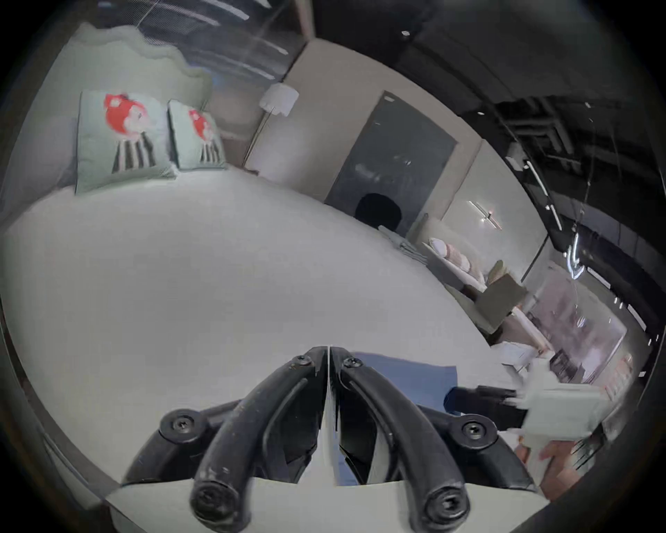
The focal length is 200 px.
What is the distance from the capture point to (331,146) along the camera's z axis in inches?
98.45

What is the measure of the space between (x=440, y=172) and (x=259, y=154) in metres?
2.840

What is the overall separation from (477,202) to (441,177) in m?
0.936

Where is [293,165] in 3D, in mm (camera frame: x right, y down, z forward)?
(-573, -1459, 2576)

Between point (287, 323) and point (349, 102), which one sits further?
point (349, 102)

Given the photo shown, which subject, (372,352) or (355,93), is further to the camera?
(355,93)

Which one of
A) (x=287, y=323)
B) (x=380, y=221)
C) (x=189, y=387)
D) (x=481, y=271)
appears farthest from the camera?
(x=481, y=271)

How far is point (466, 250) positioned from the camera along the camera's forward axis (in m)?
3.089

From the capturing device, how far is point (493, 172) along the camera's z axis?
8.627 ft

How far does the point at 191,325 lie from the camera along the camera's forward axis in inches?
7.72

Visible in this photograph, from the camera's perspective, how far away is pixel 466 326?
0.656 meters

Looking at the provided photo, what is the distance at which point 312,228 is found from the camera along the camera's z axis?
72.8 cm

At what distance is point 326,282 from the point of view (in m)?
0.442

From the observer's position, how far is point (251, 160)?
2.466 metres

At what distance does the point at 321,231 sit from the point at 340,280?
331 mm

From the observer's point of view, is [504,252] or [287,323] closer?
[287,323]

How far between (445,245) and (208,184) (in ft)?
10.098

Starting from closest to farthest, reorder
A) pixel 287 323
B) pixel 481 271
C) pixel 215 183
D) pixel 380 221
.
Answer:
pixel 287 323 → pixel 215 183 → pixel 380 221 → pixel 481 271

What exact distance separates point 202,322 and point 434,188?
346.7 centimetres

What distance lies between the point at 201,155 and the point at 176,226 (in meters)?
0.682

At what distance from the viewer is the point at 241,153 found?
2.192 meters

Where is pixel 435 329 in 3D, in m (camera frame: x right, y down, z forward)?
(0.291, 0.181, 0.498)

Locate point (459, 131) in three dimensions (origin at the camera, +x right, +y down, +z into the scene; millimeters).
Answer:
(2112, -2262, 2341)
